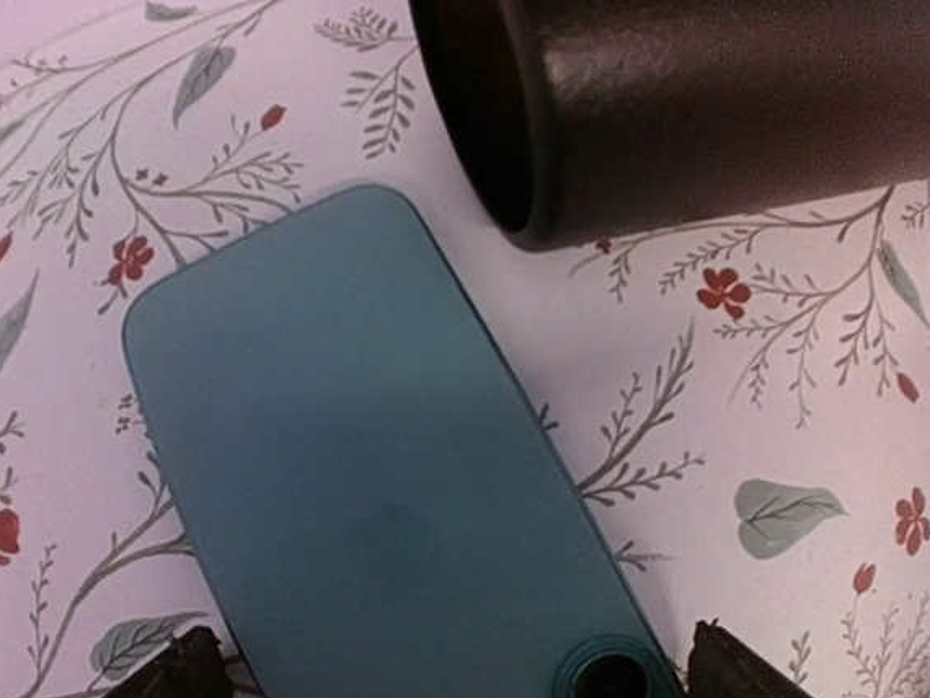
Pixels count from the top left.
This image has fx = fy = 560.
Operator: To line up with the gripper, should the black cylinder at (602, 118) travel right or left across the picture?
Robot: left
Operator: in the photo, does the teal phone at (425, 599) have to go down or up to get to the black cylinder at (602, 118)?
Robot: up
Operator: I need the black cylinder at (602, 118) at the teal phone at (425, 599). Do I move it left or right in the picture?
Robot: left
